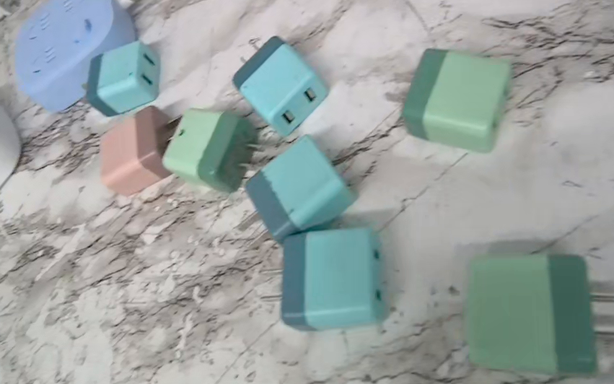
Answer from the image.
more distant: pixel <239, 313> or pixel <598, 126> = pixel <239, 313>
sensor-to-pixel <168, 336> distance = 28 cm
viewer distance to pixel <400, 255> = 24 cm
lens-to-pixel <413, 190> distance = 25 cm
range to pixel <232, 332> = 27 cm
